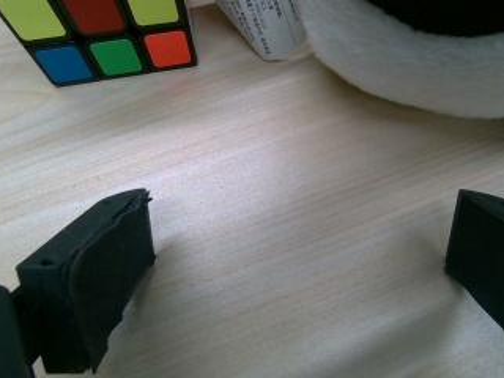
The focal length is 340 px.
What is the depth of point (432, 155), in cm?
11.6
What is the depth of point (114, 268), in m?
0.07
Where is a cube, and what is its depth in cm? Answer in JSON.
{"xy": [98, 37], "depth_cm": 11.5}
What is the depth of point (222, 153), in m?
0.12
